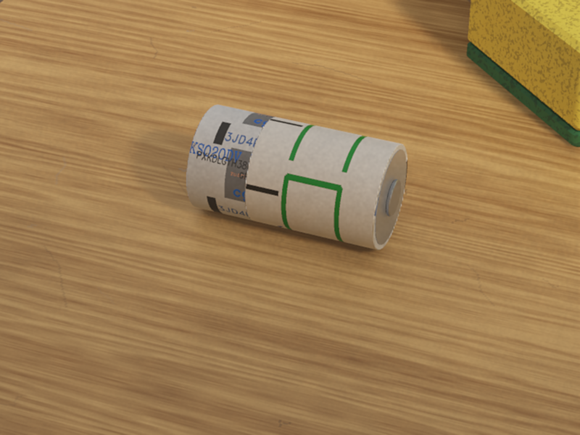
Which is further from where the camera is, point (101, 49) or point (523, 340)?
point (101, 49)

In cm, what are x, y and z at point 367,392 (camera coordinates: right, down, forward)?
(2.1, 4.8, 43.4)

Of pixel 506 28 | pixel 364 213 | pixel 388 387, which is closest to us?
pixel 388 387

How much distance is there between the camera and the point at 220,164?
0.481 meters

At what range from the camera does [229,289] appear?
471 millimetres

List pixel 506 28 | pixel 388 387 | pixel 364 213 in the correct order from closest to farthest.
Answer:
pixel 388 387
pixel 364 213
pixel 506 28

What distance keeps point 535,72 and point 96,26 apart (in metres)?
0.169

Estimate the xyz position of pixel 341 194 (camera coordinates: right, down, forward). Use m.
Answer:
(0.015, -0.007, 0.470)

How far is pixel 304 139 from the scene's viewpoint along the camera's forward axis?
0.478 meters

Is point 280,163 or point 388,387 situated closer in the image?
point 388,387

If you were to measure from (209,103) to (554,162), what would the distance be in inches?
4.78

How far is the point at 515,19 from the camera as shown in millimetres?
548

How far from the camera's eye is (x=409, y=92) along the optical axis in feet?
1.854

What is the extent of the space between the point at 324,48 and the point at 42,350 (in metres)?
0.193

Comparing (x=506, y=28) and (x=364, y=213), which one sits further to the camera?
(x=506, y=28)

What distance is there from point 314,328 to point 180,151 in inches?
4.05

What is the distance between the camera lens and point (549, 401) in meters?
0.432

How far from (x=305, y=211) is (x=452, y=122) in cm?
9.4

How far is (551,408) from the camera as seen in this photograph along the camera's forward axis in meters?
0.429

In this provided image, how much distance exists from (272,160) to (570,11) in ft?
0.419

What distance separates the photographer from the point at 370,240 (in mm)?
474

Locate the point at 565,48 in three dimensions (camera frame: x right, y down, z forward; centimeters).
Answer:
(9.1, -5.6, 52.4)

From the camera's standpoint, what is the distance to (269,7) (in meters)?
0.617
